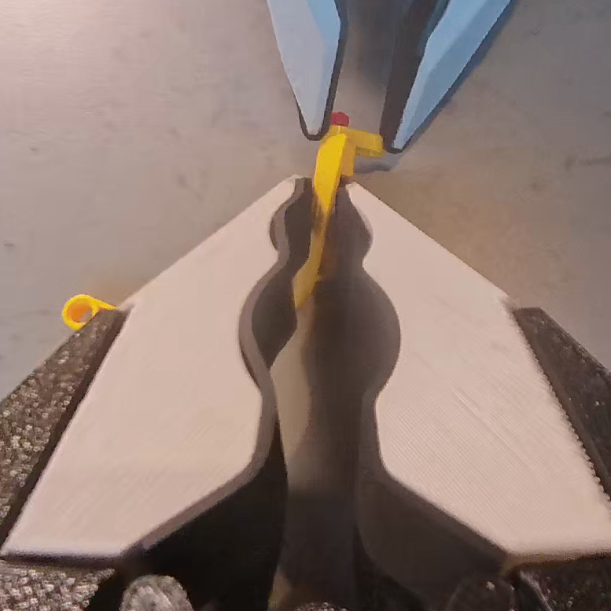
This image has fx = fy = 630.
Could you estimate how far pixel (39, 109) is from the camera?
Answer:
About 157 mm from the camera.
how far is it pixel (39, 109) to pixel (431, 222)
Answer:
~101 mm
I need to know which is nearer the camera, pixel (27, 146) or pixel (314, 98).
Answer:
Going with pixel (314, 98).
Less than 120 mm between the lens and pixel (431, 222)? Reply YES or NO.
Answer:
NO
Please compute the straight-line distance between pixel (99, 12) and pixel (451, 463).
Answer:
Straight line: 146 mm.
Estimate depth: pixel (535, 597).
Answer:
Estimated at 62 mm.
Which of these two is further from the camera: pixel (451, 463), pixel (99, 12)?
Answer:
Pixel (99, 12), it's more distant.
